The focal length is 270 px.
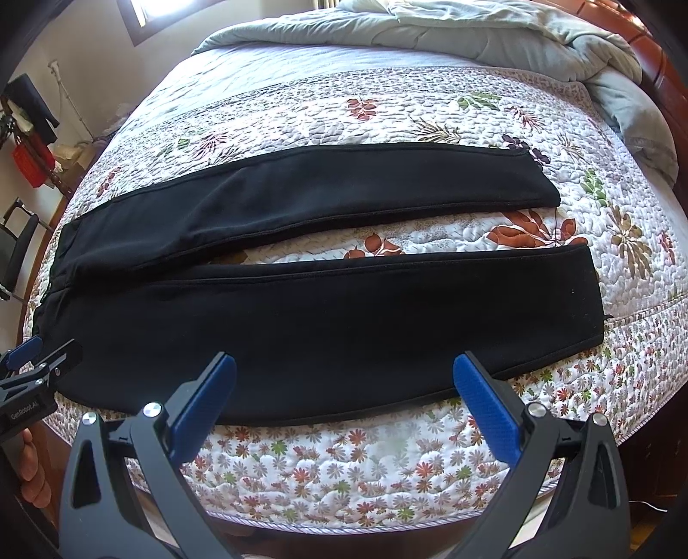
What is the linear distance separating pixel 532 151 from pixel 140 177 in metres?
0.69

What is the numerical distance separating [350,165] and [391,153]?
0.05 metres

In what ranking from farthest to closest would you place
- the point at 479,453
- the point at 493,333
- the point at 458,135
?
the point at 458,135 > the point at 493,333 > the point at 479,453

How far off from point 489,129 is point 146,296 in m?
0.53

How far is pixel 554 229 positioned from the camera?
23.1 cm

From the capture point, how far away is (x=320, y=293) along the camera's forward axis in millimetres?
227

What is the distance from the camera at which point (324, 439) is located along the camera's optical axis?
7.26 inches

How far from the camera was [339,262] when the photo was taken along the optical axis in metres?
0.24

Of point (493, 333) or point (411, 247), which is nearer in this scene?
point (493, 333)

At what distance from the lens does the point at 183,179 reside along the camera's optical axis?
0.32 m

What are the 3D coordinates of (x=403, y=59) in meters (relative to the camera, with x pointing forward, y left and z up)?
(0.504, -0.155, 0.598)

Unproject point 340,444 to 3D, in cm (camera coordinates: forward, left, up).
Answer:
(18.2, 0.4, -12.9)

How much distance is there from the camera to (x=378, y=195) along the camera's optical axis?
0.857ft

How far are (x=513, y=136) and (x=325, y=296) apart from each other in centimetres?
38.4

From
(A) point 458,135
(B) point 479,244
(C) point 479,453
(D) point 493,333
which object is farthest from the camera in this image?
(A) point 458,135

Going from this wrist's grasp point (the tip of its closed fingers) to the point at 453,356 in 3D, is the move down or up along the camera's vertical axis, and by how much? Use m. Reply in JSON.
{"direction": "down", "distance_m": 0.023}

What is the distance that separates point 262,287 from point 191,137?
42.1cm

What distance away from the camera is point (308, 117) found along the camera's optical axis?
1.237ft

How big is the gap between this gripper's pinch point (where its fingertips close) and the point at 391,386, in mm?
84

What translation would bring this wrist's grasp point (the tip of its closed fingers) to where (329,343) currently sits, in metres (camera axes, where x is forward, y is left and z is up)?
(0.081, 0.015, -0.013)

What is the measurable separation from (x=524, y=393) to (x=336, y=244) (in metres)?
0.23

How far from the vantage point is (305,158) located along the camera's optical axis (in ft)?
0.98

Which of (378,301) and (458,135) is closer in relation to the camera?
(378,301)

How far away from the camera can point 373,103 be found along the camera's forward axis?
38.1cm

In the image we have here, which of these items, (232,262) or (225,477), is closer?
(225,477)

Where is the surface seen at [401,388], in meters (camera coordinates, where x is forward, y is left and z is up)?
(0.191, -0.043, -0.082)

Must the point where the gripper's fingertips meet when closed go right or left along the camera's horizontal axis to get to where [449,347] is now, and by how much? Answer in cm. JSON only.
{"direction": "right", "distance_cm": 8.3}
